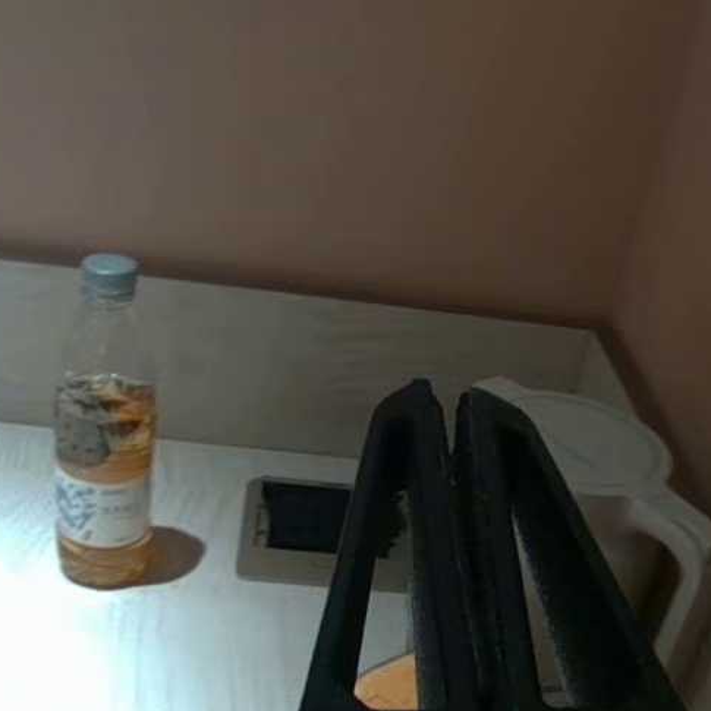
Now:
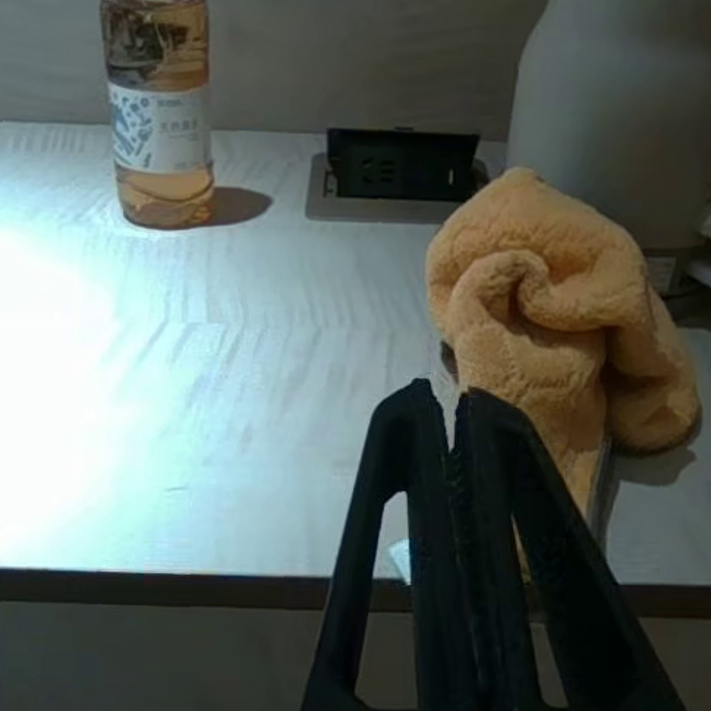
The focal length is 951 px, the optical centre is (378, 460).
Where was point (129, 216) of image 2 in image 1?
[68, 575]
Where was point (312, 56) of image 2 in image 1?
[254, 386]
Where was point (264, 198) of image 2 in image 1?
[198, 545]
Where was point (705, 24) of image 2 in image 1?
[602, 522]
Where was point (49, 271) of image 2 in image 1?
out of view
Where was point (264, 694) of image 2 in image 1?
out of view
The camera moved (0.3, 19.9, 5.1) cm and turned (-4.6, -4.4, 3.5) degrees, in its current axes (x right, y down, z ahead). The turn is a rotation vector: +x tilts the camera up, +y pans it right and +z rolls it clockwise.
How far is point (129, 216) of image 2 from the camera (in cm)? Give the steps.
Same point in image 1: (68, 575)
Lens distortion: small
Without the rotation = (68, 575) rotated by (4.6, 4.4, -3.5) degrees = (154, 512)
Shift in y = 512 - 216 = 296 px
Pixels from centre = 512 - 460 = 52 px
Depth = (focal length * move down - pixels from centre * move ahead) / shift = (951 * 19.9 - 52 * 5.1) / 296 = (18924.9 - 265.2) / 296 = 18659.7 / 296 = 63.0 cm
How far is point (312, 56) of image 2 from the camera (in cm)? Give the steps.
Same point in image 1: (254, 386)
Lens distortion: small
Without the rotation = (254, 386) rotated by (4.6, 4.4, -3.5) degrees = (320, 315)
Shift in y = 315 - 56 = 259 px
Pixels from centre = 315 - 460 = -145 px
Depth = (focal length * move down - pixels from centre * move ahead) / shift = (951 * 19.9 - (-145) * 5.1) / 259 = (18924.9 - (-739.5)) / 259 = 19664.4 / 259 = 75.9 cm
